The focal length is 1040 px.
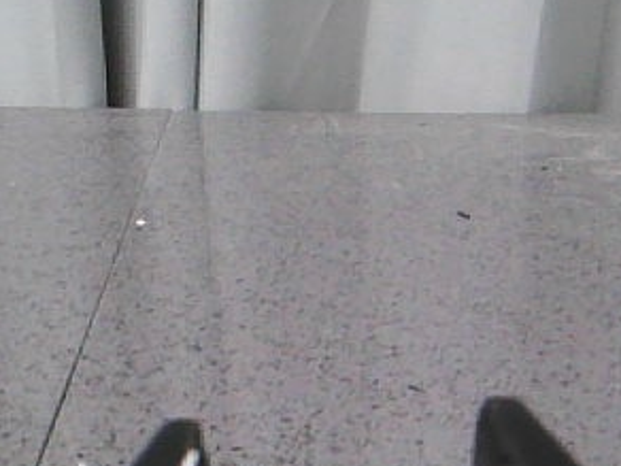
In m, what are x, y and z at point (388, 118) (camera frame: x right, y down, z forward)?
(0.052, -0.077, 0.701)

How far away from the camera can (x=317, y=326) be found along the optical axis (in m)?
0.420

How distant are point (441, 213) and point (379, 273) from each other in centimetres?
8.2

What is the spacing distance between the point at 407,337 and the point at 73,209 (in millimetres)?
206

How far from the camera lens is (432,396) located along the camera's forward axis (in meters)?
0.371

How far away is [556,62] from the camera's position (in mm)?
710

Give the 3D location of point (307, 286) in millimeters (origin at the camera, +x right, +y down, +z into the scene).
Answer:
(-1, 23, 453)

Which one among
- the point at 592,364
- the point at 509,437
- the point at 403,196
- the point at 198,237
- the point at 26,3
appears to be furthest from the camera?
the point at 26,3

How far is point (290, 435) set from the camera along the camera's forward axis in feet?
1.140

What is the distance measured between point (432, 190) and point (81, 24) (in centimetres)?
26.6

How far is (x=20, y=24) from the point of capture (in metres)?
0.678

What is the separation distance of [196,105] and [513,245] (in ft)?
0.948

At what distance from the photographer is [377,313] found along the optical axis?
0.430 m

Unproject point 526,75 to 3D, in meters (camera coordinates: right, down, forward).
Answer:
(0.147, -0.107, 0.705)

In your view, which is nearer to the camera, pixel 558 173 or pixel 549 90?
pixel 558 173

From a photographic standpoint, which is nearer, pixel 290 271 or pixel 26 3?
pixel 290 271

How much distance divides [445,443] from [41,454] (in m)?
0.130

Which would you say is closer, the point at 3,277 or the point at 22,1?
the point at 3,277

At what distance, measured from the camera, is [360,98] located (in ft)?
2.398

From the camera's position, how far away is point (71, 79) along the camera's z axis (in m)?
0.691

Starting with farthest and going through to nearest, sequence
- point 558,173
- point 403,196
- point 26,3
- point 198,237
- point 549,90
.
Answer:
point 549,90
point 26,3
point 558,173
point 403,196
point 198,237

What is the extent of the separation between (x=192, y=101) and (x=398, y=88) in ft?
0.470

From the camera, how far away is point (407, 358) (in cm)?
39.7
